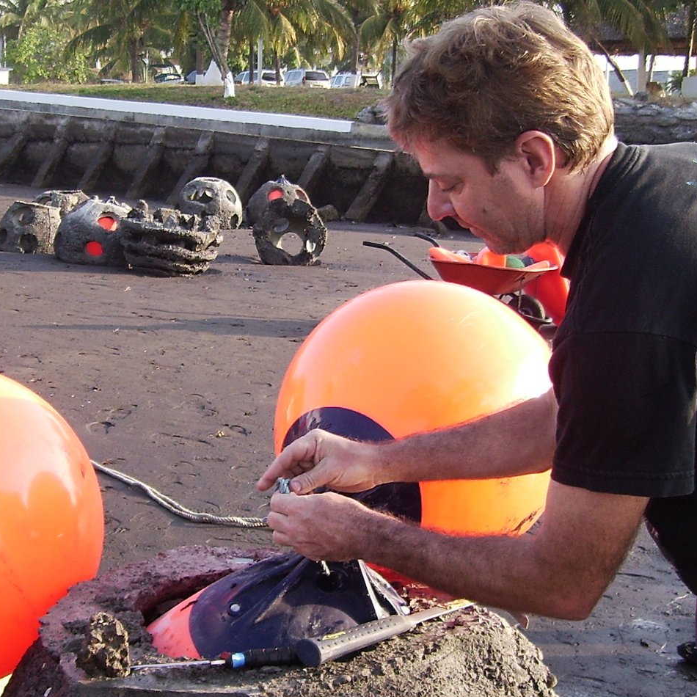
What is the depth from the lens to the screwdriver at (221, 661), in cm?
216.2
